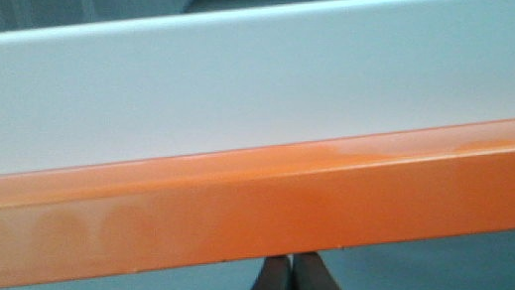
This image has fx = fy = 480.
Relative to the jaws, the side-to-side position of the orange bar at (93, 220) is 45 millimeters left.
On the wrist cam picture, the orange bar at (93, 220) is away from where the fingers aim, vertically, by 18 millimeters up.
